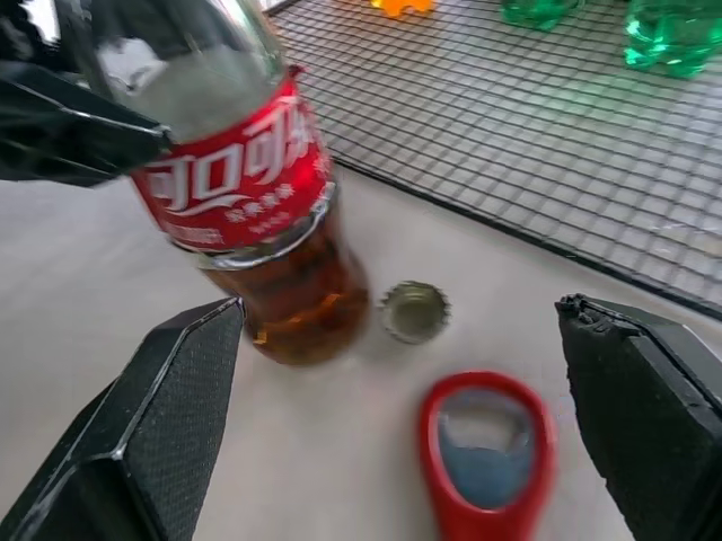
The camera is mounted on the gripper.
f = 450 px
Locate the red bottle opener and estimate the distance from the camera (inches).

x=486, y=457, 5.7 in

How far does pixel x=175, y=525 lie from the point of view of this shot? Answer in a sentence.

Pixel x=175, y=525 appears at a camera distance of 2.5 in.

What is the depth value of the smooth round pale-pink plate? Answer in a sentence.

I can't tell, because I don't see any smooth round pale-pink plate.

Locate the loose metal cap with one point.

x=413, y=310

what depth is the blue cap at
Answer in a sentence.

I don't see a blue cap.

